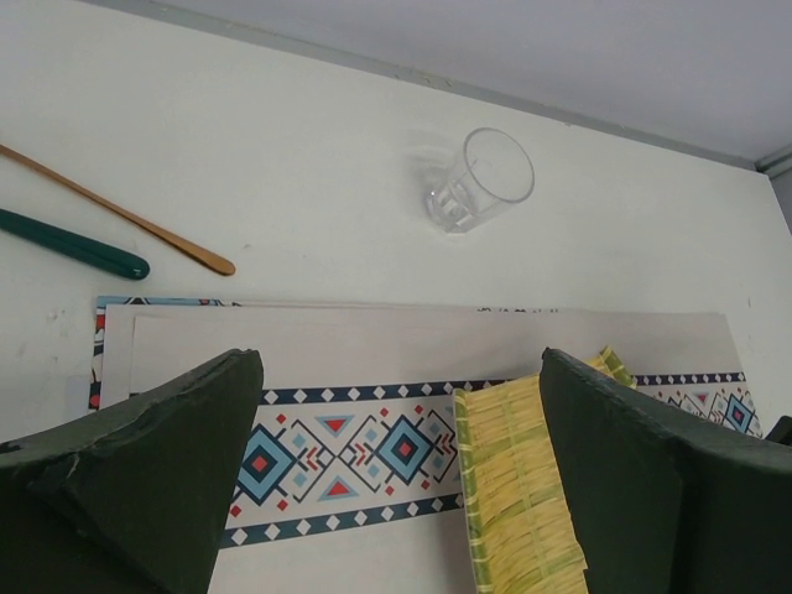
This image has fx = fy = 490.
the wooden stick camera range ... 31.5 centimeters
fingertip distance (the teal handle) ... 22.2 centimeters
